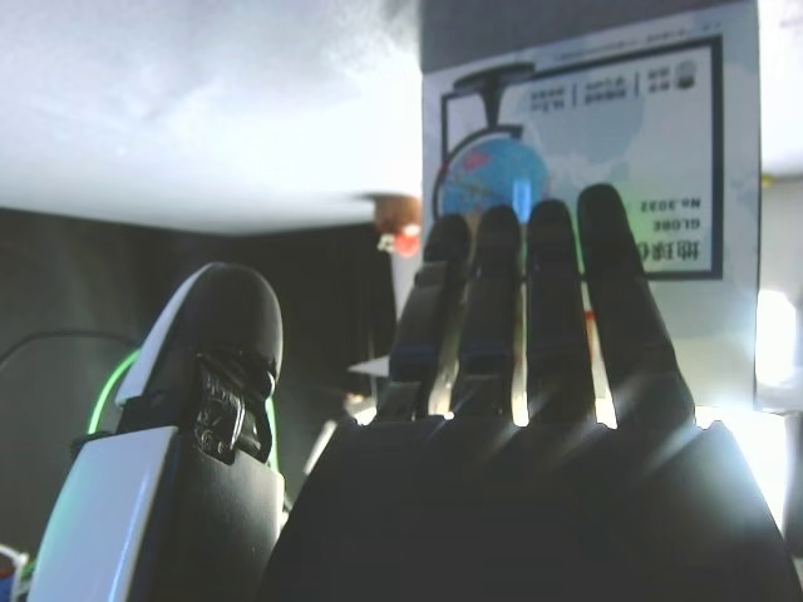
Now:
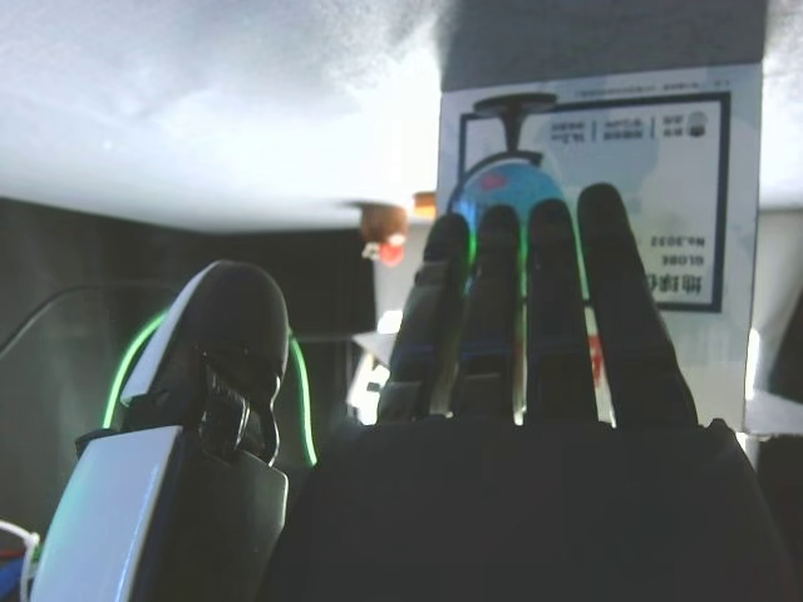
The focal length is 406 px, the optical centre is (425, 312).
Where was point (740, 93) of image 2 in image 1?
[733, 34]
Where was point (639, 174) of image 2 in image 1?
[625, 137]
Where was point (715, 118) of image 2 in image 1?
[706, 66]
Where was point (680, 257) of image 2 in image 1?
[674, 222]
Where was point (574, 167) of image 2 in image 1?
[555, 136]
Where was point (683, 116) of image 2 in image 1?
[669, 67]
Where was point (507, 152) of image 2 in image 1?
[488, 128]
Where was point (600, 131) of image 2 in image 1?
[581, 94]
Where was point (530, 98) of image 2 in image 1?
[508, 70]
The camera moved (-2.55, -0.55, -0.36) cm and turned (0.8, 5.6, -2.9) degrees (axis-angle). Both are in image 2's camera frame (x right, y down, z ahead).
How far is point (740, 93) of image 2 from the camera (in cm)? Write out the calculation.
Same point in image 1: (733, 34)
Lens distortion: small
With the camera's turn undone = (733, 34) rotated by (-0.8, -5.6, 2.9) degrees = (684, 74)
Disparity in x = 684 − 740 = -56 px
Pixels from centre = 684 − 425 = 259 px
Depth = (focal length × move right − pixels from centre × move ahead) / disparity = (406 × (-2.55) − 259 × (-0.36)) / (-56) = (-1035.3 − (-93.24)) / (-56) = -942.06 / (-56) = 16.8 cm
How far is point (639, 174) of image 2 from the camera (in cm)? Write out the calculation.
Same point in image 1: (625, 137)
Lens distortion: small
With the camera's turn undone = (625, 137) rotated by (-0.8, -5.6, 2.9) degrees = (585, 160)
Disparity in x = 585 − 639 = -54 px
Pixels from centre = 585 − 425 = 160 px
Depth = (focal length × move right − pixels from centre × move ahead) / disparity = (406 × (-2.55) − 160 × (-0.36)) / (-54) = (-1035.3 − (-57.6)) / (-54) = -977.7 / (-54) = 18.1 cm
